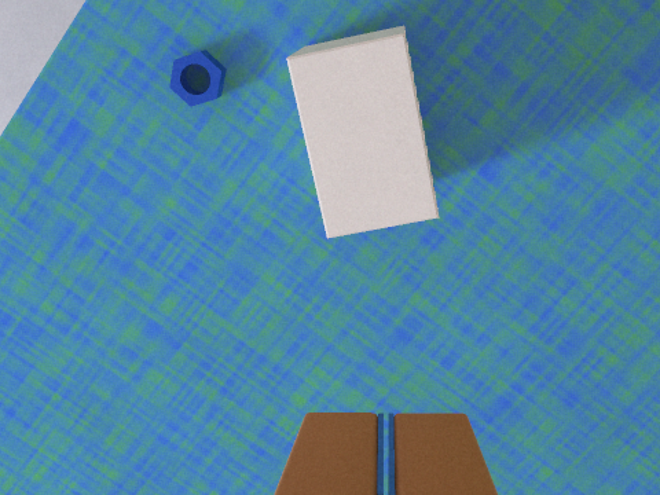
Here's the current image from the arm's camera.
From the block at (363, 132), how far is the nut at (183, 85)? Use cm. A rough figure will do. Don't use digits. Answer: twelve centimetres
Now determine: the nut at (183, 85) or the block at (363, 132), which is farther from the camera? Answer: the nut
Please tell me whether the surface at (41, 63) or the surface at (415, 224) is farther from the camera. Answer: the surface at (41, 63)
Which one's nearer, the surface at (18, 41) or the surface at (146, 81)? Answer: the surface at (146, 81)
Please tell me the depth of the surface at (546, 381) as seen from the camera. Use cm. A rough figure will do. Don't use digits. Answer: fifty centimetres
Compute the depth of the surface at (655, 222) in camera coordinates. Use cm. A rough figure will do. Don't use digits. Answer: forty-seven centimetres
What distance is the surface at (143, 327) from the camera at? Use cm. A rough figure will do. Don't use digits. Answer: fifty-one centimetres
